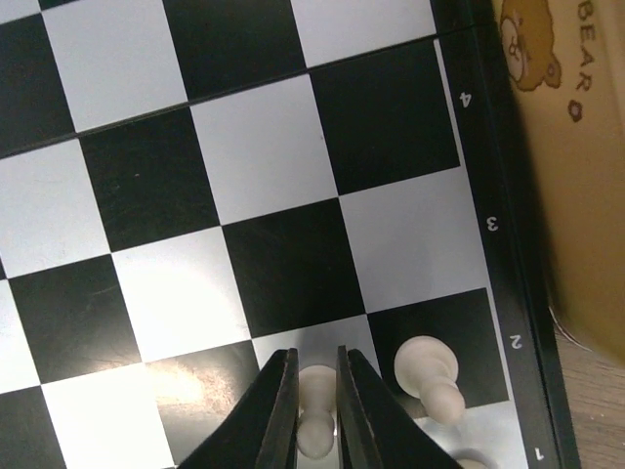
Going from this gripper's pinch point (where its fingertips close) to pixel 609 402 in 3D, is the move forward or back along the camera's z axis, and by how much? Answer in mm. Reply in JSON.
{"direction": "forward", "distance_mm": 20}

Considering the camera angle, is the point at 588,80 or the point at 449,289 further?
the point at 449,289

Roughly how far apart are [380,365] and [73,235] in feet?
0.296

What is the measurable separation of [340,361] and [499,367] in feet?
0.148

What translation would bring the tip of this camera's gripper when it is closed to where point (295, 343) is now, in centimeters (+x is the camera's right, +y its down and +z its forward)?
(-0.6, -0.5, 0.7)

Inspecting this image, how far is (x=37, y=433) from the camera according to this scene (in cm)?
11.0

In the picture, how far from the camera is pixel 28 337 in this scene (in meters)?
0.107

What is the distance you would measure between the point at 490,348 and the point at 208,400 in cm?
7.8

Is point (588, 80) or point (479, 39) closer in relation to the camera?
point (588, 80)

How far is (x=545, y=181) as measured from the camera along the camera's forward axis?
0.091 meters

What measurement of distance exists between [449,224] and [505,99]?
0.110 ft

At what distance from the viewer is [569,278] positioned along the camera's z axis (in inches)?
3.65

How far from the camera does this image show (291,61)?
0.095m

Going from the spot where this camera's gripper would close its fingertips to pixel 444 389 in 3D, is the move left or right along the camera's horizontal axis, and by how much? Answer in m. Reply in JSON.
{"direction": "right", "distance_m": 0.027}

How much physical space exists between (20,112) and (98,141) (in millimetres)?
23

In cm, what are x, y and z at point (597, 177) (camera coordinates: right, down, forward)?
(5.5, -1.1, 7.3)

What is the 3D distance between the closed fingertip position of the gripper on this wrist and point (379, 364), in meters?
0.018

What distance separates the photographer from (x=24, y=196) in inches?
4.05

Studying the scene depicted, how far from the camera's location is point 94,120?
3.92 inches

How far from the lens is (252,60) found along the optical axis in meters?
0.096

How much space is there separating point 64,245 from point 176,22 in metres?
0.066

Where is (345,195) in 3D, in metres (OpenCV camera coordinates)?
(0.009, -0.010, 0.098)

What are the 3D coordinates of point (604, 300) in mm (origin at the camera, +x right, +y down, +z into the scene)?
(65, 15, 83)

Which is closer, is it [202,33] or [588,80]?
[588,80]

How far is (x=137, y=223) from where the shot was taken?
10.2 centimetres
